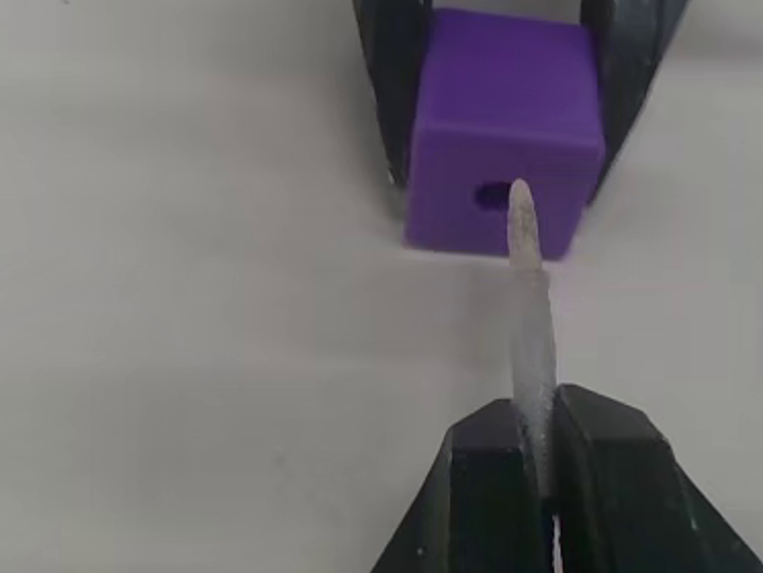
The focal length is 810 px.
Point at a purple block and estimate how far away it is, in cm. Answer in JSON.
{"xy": [510, 82], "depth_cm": 12.3}
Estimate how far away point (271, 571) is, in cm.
10.8
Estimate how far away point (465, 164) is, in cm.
12.2
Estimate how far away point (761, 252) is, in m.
0.146
